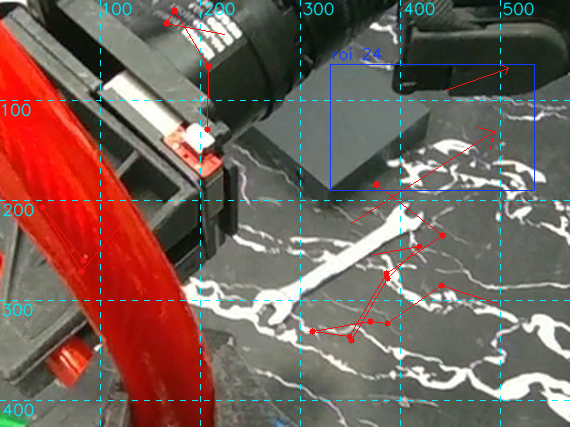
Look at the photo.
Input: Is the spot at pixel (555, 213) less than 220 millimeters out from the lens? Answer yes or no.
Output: no
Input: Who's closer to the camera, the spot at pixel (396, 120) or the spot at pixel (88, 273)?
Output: the spot at pixel (88, 273)
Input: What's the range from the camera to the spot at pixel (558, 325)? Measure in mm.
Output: 498 millimeters
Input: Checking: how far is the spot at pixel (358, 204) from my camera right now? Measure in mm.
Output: 552 millimeters
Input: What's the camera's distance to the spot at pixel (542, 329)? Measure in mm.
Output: 497 millimeters
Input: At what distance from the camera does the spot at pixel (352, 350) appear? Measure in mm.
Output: 489 millimeters
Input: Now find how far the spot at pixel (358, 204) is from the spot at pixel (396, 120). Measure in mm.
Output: 67 millimeters
